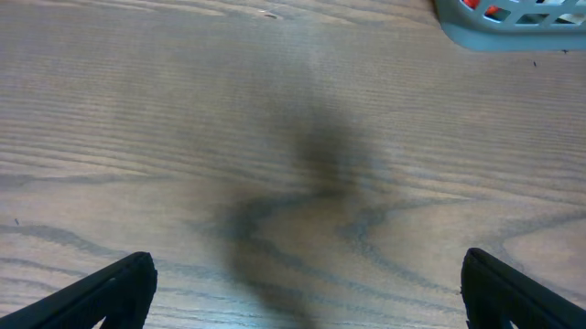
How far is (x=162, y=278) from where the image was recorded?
222 mm

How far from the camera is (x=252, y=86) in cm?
28.0

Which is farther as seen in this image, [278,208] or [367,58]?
[367,58]

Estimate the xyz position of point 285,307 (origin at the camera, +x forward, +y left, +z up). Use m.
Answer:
(0.216, 0.008, -0.104)

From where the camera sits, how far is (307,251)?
230 millimetres

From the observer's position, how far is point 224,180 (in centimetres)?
24.8

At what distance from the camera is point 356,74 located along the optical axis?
11.24 inches

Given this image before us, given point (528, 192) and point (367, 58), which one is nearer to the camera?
point (528, 192)

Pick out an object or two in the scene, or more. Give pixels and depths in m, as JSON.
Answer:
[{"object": "basket", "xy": [513, 26], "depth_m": 0.270}]

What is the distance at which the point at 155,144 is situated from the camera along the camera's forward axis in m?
0.26

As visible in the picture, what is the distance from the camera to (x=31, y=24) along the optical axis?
0.30 meters

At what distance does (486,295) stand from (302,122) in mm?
206

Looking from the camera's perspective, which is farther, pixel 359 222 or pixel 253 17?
pixel 253 17

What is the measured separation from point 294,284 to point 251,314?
0.122 ft

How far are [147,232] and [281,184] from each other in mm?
112

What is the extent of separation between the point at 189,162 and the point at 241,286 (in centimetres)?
11.0

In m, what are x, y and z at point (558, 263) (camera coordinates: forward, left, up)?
(0.228, -0.203, -0.076)

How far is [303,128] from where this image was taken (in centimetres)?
26.5
